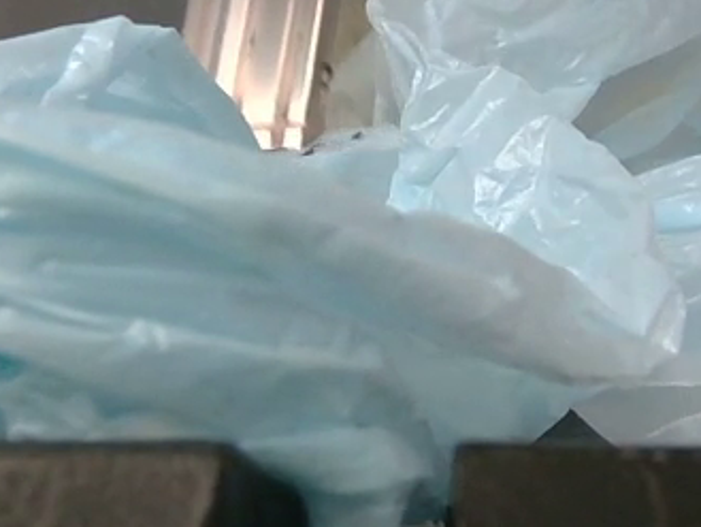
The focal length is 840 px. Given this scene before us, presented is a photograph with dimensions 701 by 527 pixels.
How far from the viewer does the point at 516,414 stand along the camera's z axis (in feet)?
0.287

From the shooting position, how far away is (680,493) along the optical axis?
0.105ft

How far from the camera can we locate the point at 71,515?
0.116ft

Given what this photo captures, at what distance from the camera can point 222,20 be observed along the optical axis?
0.463 m

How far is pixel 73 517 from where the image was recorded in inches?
1.39

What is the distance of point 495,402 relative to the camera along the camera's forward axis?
0.091 metres

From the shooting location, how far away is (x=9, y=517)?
3.6cm
